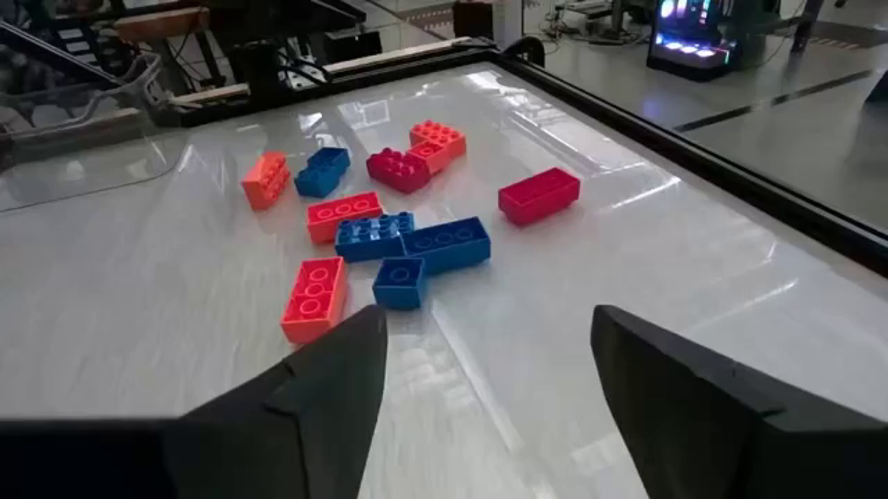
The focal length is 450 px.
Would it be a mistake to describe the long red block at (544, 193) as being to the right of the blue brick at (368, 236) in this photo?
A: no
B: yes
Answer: A
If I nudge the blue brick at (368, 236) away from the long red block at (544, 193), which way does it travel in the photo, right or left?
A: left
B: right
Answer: A
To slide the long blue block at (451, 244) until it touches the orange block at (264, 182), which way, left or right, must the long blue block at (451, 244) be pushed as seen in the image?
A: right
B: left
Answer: B
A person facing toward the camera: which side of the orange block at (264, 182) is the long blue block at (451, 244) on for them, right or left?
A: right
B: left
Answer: B
